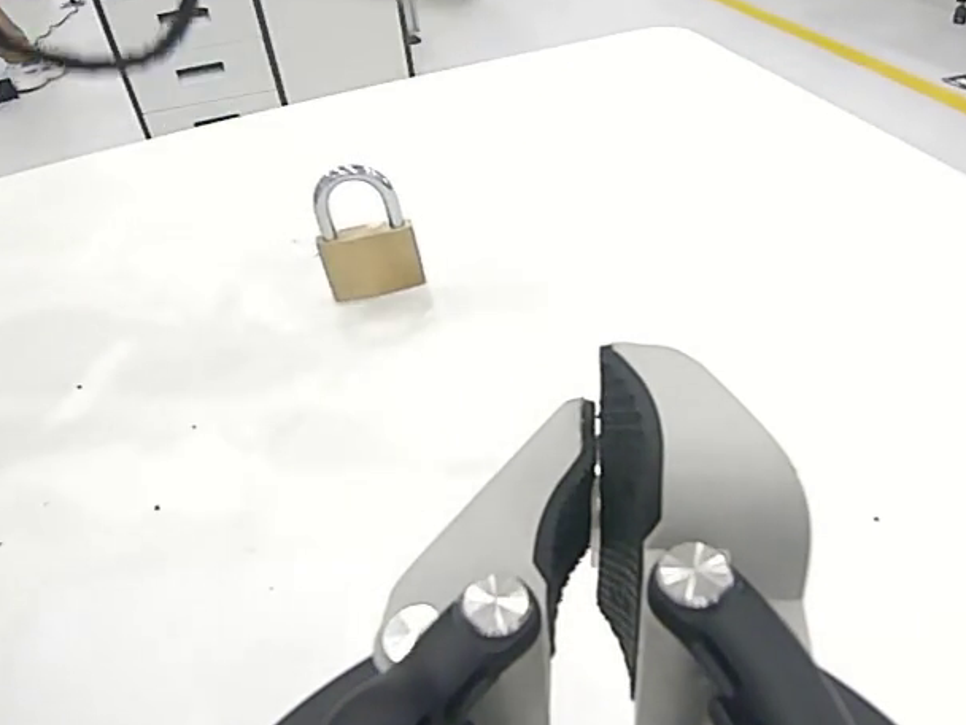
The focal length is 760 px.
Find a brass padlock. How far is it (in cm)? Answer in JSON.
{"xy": [367, 261], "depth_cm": 35.5}
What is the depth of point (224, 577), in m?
0.25
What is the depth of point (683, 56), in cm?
57.9
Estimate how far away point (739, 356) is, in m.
0.31
